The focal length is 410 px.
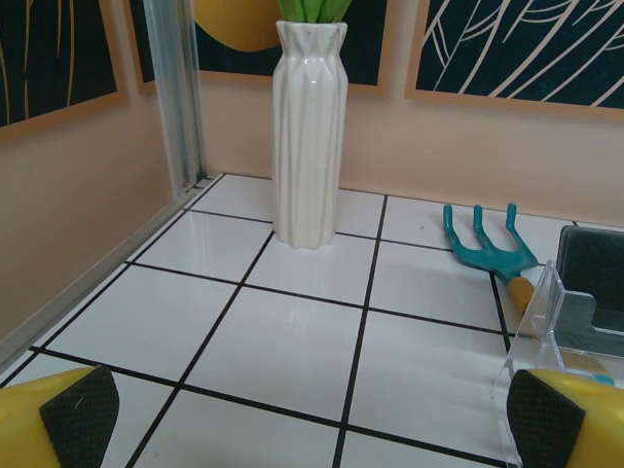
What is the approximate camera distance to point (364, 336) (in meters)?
0.279

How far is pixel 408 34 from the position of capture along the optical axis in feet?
1.377

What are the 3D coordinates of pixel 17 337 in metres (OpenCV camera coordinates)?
(-0.200, 0.071, 0.270)

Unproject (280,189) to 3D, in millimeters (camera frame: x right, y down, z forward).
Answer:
(-27, -38, 351)

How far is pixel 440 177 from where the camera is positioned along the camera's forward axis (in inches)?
18.90

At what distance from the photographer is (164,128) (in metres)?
0.467

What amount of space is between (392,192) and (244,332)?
29.6cm

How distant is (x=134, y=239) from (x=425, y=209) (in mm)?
300

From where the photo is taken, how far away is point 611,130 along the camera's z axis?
414 millimetres

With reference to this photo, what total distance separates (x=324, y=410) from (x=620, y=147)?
1.342ft

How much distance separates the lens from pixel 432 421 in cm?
22.6

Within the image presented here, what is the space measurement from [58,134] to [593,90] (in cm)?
49.8

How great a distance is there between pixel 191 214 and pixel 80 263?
11.2 centimetres

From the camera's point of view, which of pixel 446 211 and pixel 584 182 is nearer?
pixel 446 211

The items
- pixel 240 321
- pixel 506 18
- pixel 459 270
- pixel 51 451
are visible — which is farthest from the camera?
pixel 506 18

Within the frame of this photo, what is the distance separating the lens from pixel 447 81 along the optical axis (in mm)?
431

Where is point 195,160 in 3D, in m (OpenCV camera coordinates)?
(-0.150, -0.094, 0.525)

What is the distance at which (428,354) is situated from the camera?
268 millimetres

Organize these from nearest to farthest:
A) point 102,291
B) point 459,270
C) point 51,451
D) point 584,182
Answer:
point 51,451 → point 102,291 → point 459,270 → point 584,182

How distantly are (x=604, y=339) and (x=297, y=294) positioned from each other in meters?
0.196

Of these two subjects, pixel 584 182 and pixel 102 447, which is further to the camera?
pixel 584 182

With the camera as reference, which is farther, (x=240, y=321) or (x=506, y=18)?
(x=506, y=18)

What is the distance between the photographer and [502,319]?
0.984 feet
